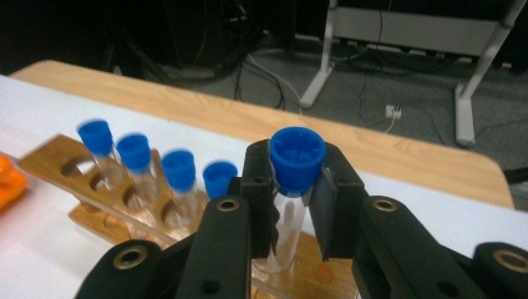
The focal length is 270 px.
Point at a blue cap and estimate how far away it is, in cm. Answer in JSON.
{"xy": [298, 146], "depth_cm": 9.0}
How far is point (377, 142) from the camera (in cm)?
35.0
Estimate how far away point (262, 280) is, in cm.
11.6
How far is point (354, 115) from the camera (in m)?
1.380
